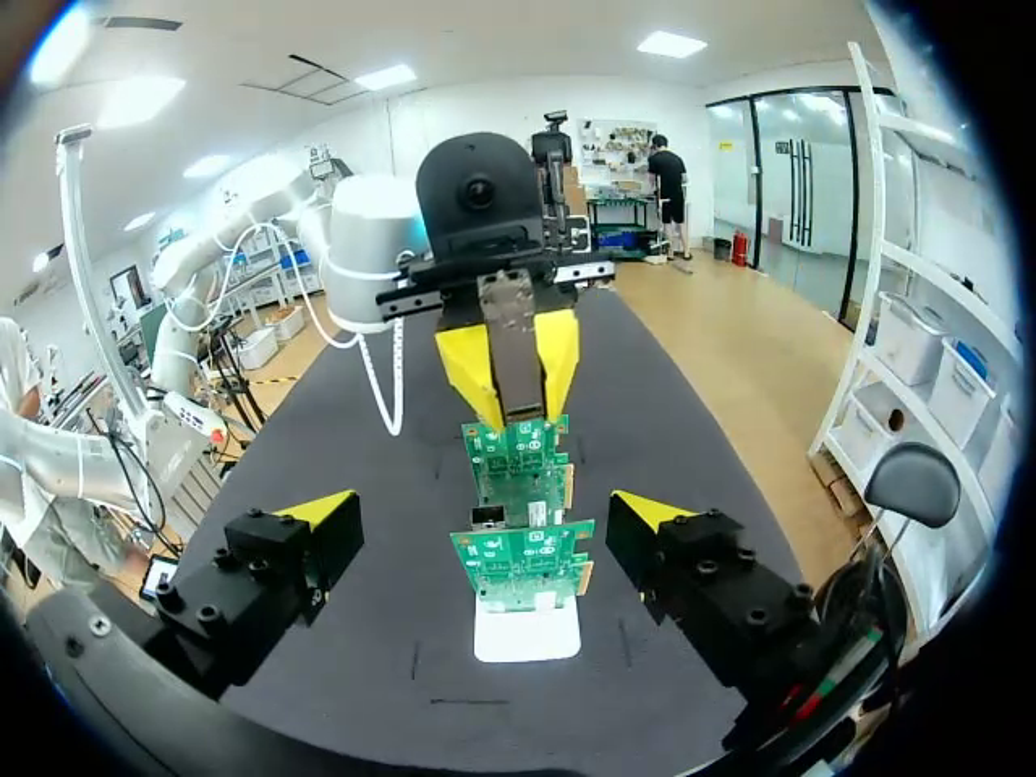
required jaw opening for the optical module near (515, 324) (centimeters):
1.4
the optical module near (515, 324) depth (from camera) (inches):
3.8
